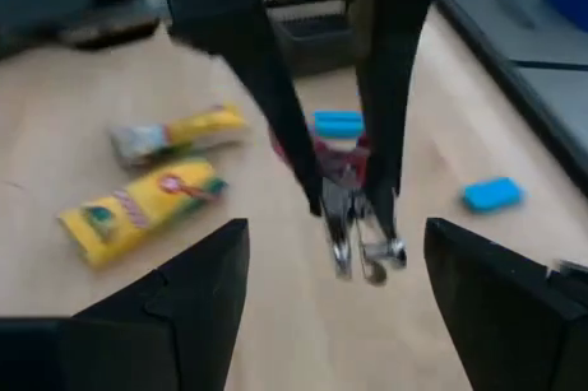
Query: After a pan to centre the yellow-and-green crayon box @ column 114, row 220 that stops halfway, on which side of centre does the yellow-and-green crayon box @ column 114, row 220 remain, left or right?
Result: Left
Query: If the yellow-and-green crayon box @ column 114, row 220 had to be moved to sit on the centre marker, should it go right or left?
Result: Right
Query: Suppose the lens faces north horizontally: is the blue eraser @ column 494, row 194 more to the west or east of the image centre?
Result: East
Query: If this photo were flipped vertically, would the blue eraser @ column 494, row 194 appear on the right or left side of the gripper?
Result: Right
